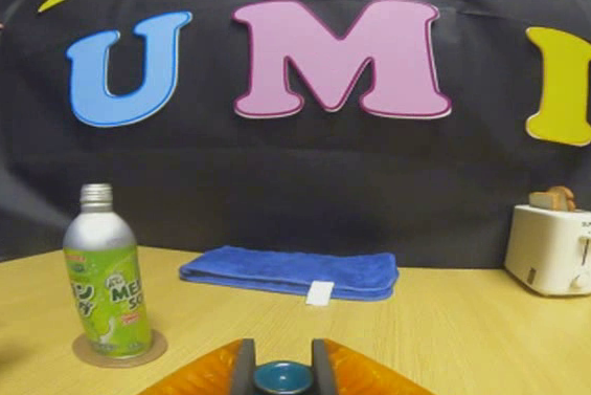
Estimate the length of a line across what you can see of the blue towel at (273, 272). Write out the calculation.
True size ~ 36.7 cm
Opposite edges: (181, 268), (396, 278)
Size in the image = sqrt((396 - 181)**2 + (278 - 268)**2) = 215 px
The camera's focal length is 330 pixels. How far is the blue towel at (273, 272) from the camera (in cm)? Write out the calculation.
Depth = focal length * true size / size in the image = 330 * 36.7 / 215 = 56.3 cm
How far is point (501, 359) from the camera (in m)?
0.258
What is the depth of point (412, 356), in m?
0.293
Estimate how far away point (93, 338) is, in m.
0.244
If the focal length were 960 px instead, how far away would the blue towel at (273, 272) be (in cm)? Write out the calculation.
Depth = focal length * true size / size in the image = 960 * 36.7 / 215 = 163.9 cm
